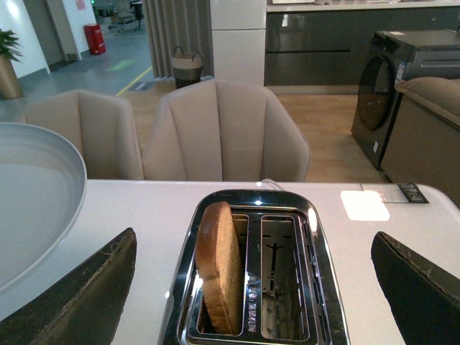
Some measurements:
In the photo, the bread is found to the left of the gripper.
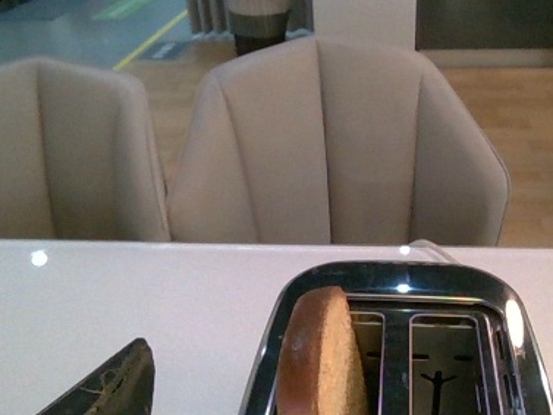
In the photo, the bread is found to the left of the gripper.
